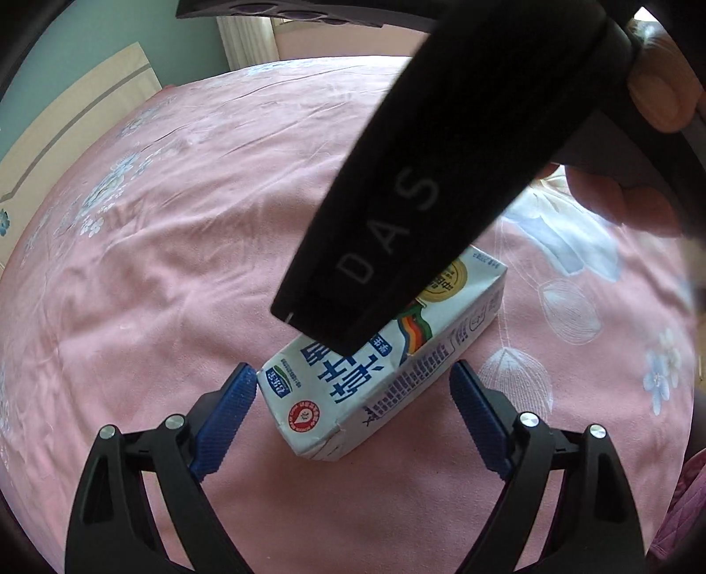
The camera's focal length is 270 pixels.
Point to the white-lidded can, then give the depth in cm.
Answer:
not in frame
